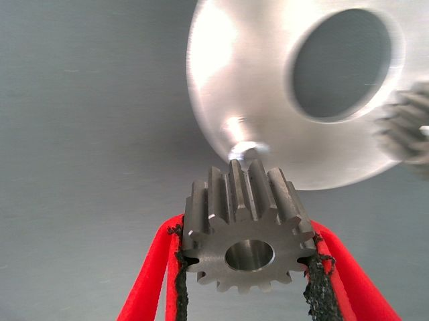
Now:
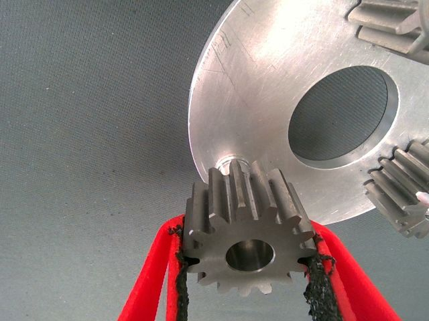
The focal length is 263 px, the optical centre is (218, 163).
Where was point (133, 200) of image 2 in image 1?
[153, 174]
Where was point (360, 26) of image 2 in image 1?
out of view
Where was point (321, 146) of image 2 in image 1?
[323, 101]
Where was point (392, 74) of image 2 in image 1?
[380, 14]
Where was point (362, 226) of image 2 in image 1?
[384, 186]
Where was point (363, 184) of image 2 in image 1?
[374, 136]
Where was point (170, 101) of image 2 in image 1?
[173, 72]
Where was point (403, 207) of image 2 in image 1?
[413, 145]
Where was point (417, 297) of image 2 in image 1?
out of view
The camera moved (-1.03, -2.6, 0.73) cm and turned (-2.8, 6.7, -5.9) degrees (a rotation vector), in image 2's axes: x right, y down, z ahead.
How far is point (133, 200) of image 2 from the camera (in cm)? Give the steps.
Match in image 1: (153, 174)
Lens distortion: small
Corrected for the turn = (153, 174) rotated by (2.8, -6.7, 5.9) degrees = (119, 153)
Disparity in y = 153 - 200 = -47 px
Pixels from centre = 153 - 163 = -10 px
Depth = (focal length * move down - pixels from centre * move ahead) / disparity = (263 * (-2.6) - (-10) * 0.73) / (-47) = (-683.8 - (-7.3)) / (-47) = -676.5 / (-47) = 14.4 cm
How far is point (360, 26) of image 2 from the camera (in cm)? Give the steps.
Match in image 1: out of view, so can't triangulate
Estimated depth ≈ 9.7 cm
